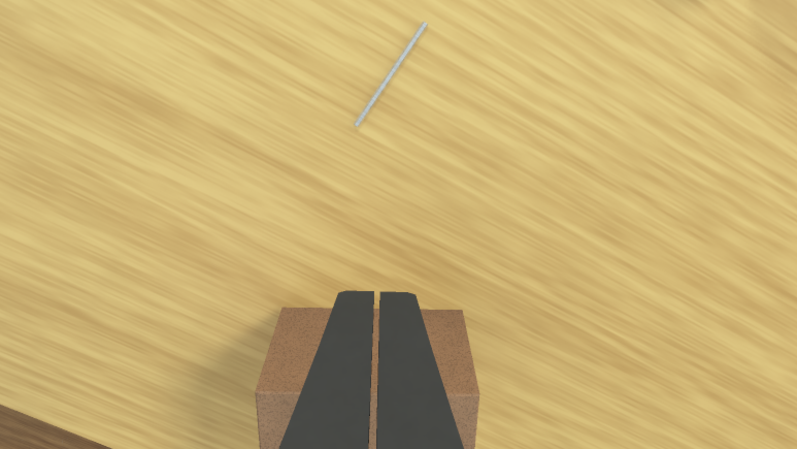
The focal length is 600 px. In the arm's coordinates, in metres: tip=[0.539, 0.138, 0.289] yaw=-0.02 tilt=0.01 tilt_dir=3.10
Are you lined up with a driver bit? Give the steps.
Driver bit: at (391, 73)
Where the gripper would land: (385, 94)
Gap right in the picture ≈ 0.003 m
Gap up in the picture ≈ 0.010 m
Picture right, in the arm's axes = (cos(yaw), sin(yaw)) = (cos(-0.02), sin(-0.02)) = (1.000, -0.020)
Picture up, in the arm's axes = (-sin(yaw), cos(yaw)) = (0.020, 1.000)
Move = gap right × picture right + gap up × picture up = 0.003 × (1.000, -0.020) + 0.010 × (0.020, 1.000) = (0.003, 0.010) m
Goal = tip + move = (0.539, 0.138) + (0.003, 0.010) = (0.542, 0.148) m
Distance to move = √(0.003² + 0.010²) = 0.010 m
Lined up (within 0.02 m)? 0.010 < 0.02, so yes
